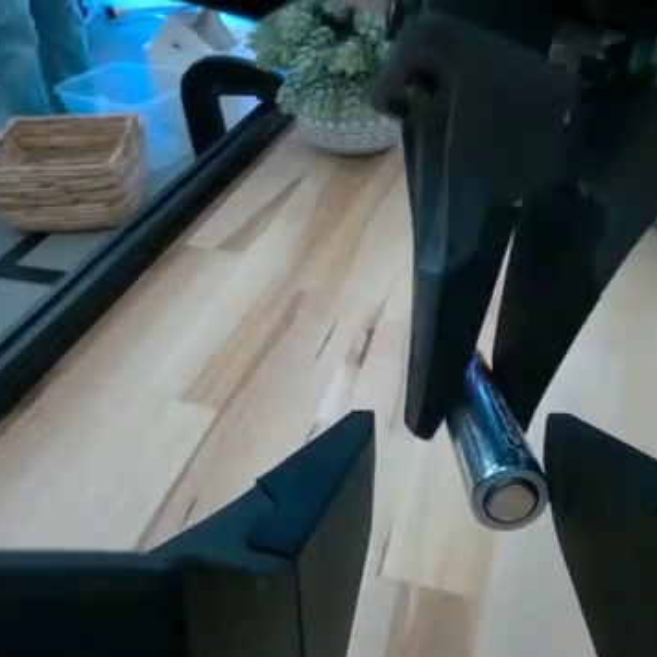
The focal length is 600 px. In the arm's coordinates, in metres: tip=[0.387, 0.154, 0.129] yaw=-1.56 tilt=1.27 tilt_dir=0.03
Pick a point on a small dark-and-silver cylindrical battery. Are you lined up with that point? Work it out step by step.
Small dark-and-silver cylindrical battery: pixel (504, 478)
Going straight down, the gripper lands at: (465, 454)
Offset right in the image ≈ 0.006 m
Offset up in the image ≈ -0.008 m
Image right, in the arm's axes = (cos(yaw), sin(yaw)) = (cos(-1.56), sin(-1.56)) = (0.011, -1.000)
Image up, in the arm's axes = (-sin(yaw), cos(yaw)) = (1.000, 0.011)
Move = offset right * image right + offset up * image up = 0.006 * (0.011, -1.000) + (-0.008) * (1.000, 0.011) = (-0.008, -0.006) m
New position = tip + move = (0.387, 0.154) + (-0.008, -0.006) = (0.379, 0.148) m
Distance to move = sqrt((-0.008)^2 + (-0.006)^2) = 0.010 m
Lined up (within 0.02 m)? 0.010 < 0.02, so yes
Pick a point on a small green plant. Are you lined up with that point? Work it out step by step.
Small green plant: pixel (320, 43)
Going straight down, the gripper lands at: (465, 454)
Offset right in the image ≈ -0.066 m
Offset up in the image ≈ 0.330 m
Image right, in the arm's axes = (cos(yaw), sin(yaw)) = (cos(-1.56), sin(-1.56)) = (0.011, -1.000)
Image up, in the arm's axes = (-sin(yaw), cos(yaw)) = (1.000, 0.011)
Move = offset right * image right + offset up * image up = -0.066 * (0.011, -1.000) + 0.330 * (1.000, 0.011) = (0.329, 0.070) m
New position = tip + move = (0.387, 0.154) + (0.329, 0.070) = (0.716, 0.224) m
Distance to move = sqrt(0.329^2 + 0.070^2) = 0.336 m
Lined up (within 0.02 m)? 0.336 >= 0.02, so no
